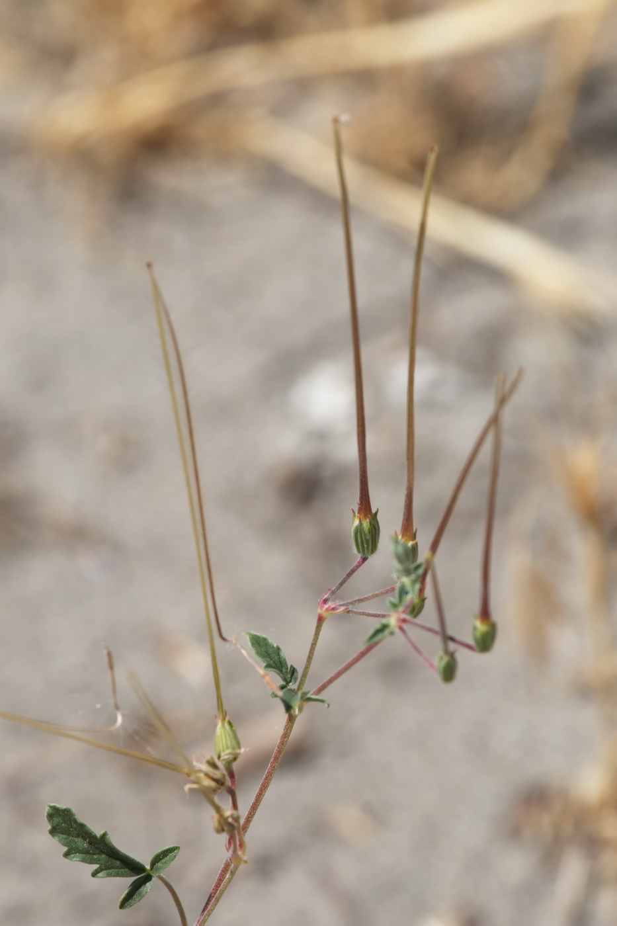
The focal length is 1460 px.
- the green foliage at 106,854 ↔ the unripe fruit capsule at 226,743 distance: 2.3cm.
